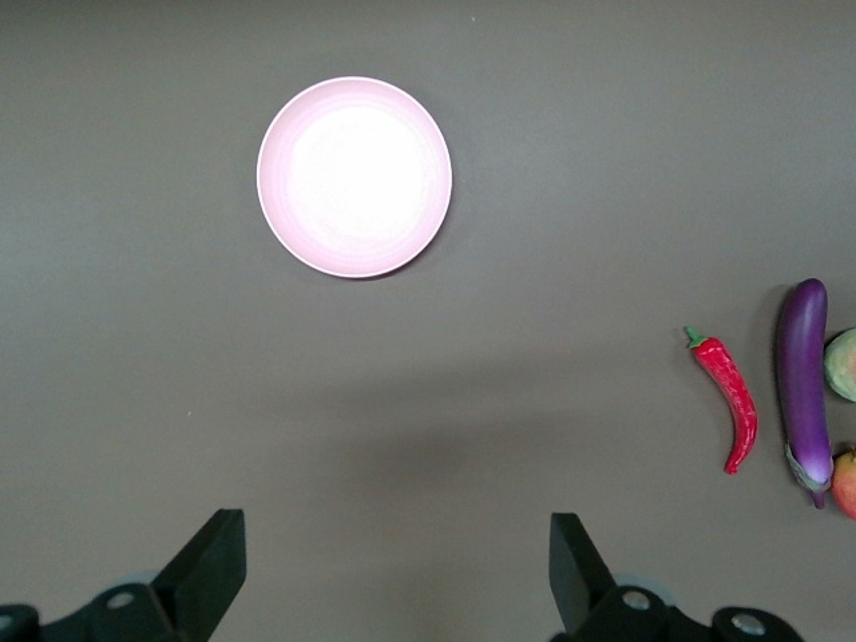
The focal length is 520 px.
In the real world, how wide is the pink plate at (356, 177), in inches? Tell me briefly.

The pink plate at (356, 177) is approximately 7.8 inches in width.

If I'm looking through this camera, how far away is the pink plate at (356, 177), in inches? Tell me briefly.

From the viewpoint of this photo, the pink plate at (356, 177) is 21.2 inches away.

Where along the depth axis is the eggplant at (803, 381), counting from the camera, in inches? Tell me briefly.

The estimated depth of the eggplant at (803, 381) from the camera is 20.9 inches.

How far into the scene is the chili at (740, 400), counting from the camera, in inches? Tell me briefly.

The distance from the camera to the chili at (740, 400) is 21.3 inches.

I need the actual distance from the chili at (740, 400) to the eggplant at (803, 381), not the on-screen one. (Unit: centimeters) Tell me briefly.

Measured point to point, the chili at (740, 400) and the eggplant at (803, 381) are 6.3 centimeters apart.

